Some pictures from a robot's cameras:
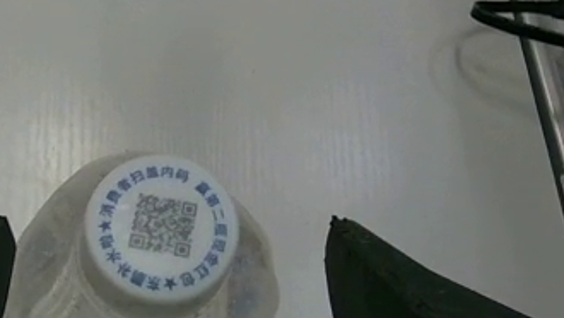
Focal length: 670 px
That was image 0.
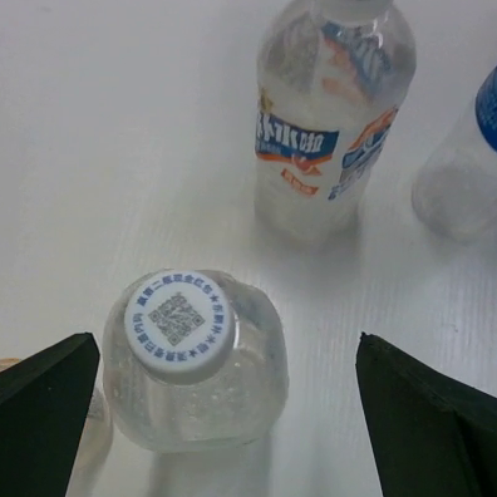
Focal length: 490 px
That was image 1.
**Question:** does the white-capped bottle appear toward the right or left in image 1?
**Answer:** right

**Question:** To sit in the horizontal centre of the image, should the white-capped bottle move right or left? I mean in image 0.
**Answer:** right

